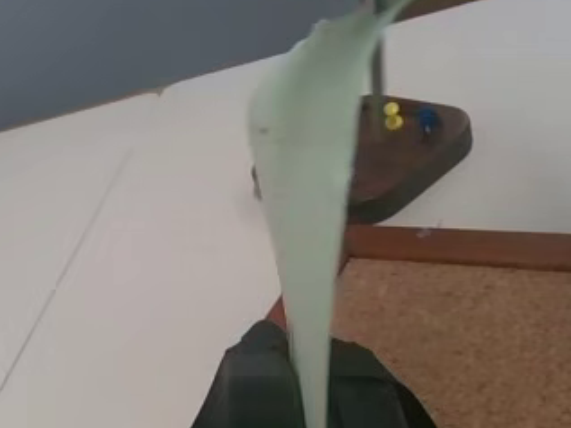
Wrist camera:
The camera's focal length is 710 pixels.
is the spot at (58, 277) further away than 0.9 m from cam
Format: JSON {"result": false}
So how far away from us is the spot at (465, 144) in this picture? Give it in meters. Format: JSON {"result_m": 0.341}
Find the distance between the spot at (40, 407) and the spot at (74, 315). Give it in meters. Format: JSON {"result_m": 0.062}
whats closer to the camera the spot at (74, 315) or the spot at (505, 414)
Format: JSON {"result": "spot at (505, 414)"}
From this vantage point, how far off is the spot at (42, 391)? Give it in meters. Format: JSON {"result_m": 0.289}
I want to know how far the spot at (40, 407) is from the camera. Give it in meters. Format: JSON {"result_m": 0.280}
The spot at (487, 211) is how far from the camera? Give it in meters. Format: JSON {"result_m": 0.299}
